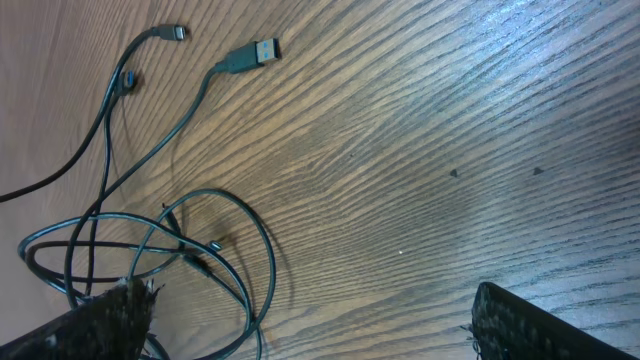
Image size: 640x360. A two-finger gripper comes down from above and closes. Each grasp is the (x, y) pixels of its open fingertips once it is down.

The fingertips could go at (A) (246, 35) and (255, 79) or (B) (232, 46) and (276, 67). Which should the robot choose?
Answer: A

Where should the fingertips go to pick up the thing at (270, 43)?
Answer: [[233, 32], [239, 88]]

